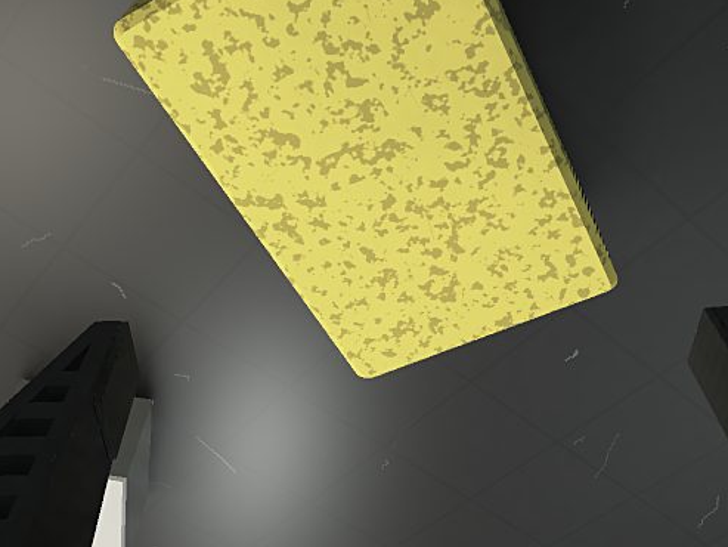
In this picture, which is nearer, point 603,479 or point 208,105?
point 208,105

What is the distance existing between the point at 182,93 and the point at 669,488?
8.55 inches

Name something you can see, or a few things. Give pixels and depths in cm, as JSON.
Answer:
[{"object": "sponge", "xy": [372, 121], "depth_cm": 15.8}]

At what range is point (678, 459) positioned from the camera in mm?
269

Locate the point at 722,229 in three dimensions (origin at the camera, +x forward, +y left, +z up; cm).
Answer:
(21.5, -9.7, 1.2)

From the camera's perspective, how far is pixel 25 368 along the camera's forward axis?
0.828ft

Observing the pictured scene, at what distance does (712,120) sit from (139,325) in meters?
0.17

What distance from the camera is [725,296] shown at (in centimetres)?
22.8

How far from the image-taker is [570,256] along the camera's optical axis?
0.18 metres

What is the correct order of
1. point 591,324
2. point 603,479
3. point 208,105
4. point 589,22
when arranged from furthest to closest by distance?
point 603,479 > point 591,324 > point 589,22 > point 208,105

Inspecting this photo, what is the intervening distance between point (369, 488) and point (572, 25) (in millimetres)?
173

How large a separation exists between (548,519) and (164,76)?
21.5 centimetres

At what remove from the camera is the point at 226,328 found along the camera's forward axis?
0.24 metres

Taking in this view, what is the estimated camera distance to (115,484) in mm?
233

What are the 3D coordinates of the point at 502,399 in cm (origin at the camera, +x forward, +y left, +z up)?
(25.5, -4.4, -4.0)

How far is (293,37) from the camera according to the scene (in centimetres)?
14.8

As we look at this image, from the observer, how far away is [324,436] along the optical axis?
10.53 inches
